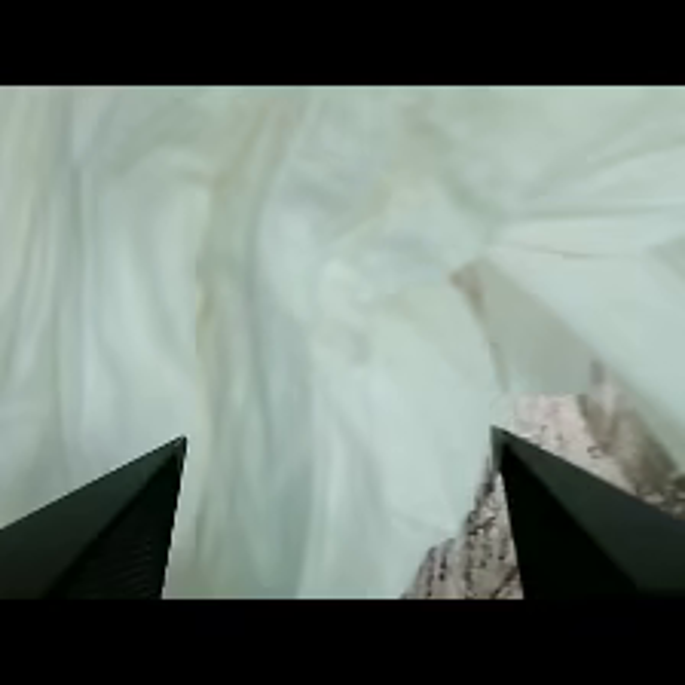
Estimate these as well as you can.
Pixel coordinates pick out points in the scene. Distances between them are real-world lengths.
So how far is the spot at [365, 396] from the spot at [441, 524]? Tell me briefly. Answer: approx 6.8 cm
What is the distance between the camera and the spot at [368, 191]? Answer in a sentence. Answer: It's roughly 32.6 cm from the lens.
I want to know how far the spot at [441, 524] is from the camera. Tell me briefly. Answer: Close to 33.3 cm.
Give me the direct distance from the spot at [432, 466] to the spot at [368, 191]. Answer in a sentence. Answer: The distance is about 12.7 cm.
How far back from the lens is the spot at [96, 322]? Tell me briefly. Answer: About 34.4 cm.
